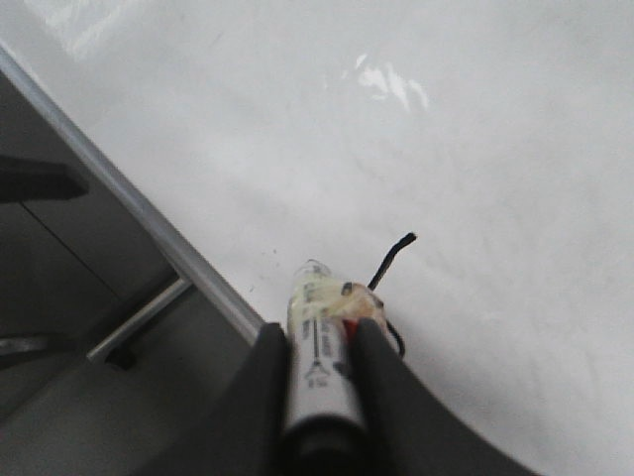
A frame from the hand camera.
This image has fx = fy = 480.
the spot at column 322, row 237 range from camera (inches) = 10.2
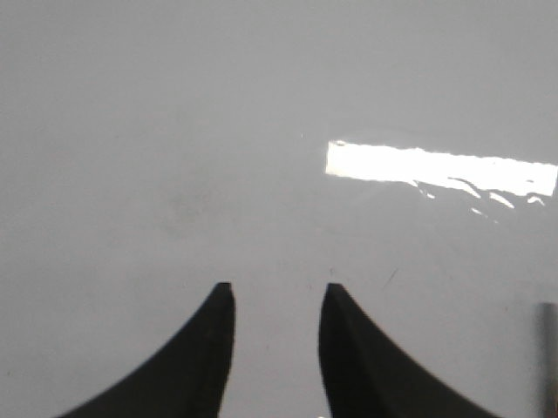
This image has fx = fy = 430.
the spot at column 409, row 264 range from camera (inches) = 10.7
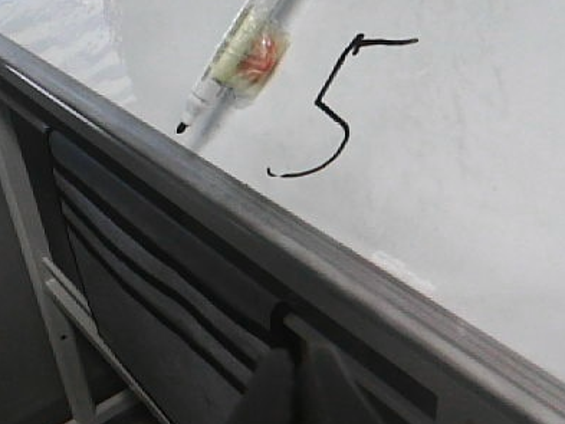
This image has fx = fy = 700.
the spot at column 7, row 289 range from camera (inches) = 44.4
